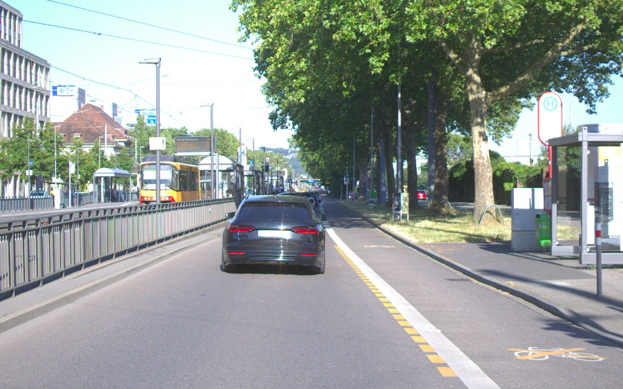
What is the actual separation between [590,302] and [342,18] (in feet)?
63.7

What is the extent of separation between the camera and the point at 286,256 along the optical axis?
19.3 m

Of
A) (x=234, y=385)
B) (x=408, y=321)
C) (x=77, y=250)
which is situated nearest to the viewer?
(x=234, y=385)

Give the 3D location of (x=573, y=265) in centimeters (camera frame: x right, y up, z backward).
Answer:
(487, -131, -2118)

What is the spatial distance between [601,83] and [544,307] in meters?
40.5

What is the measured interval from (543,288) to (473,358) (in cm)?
687

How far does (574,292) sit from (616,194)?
8513 millimetres

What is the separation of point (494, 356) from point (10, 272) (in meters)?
6.19

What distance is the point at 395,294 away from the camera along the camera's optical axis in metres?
16.7

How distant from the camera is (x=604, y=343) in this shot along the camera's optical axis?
39.0ft

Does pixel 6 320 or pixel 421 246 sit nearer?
pixel 6 320

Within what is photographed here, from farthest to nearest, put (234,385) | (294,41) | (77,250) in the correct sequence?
(294,41) → (77,250) → (234,385)

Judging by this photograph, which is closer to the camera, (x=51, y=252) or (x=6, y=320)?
(x=6, y=320)

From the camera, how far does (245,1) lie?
133 feet

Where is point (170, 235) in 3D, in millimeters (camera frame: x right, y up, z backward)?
(-3420, -993, -27654)

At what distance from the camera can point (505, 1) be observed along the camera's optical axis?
3142 centimetres

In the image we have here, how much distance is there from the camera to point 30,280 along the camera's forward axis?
581 inches

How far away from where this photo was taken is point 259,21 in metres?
44.6

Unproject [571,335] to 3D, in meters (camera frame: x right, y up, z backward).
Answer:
(2.82, -1.53, -12.41)

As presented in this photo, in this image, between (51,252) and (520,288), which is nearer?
(51,252)

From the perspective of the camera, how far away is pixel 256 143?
211ft

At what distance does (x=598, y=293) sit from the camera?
16.2 meters

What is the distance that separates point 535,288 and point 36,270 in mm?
7398
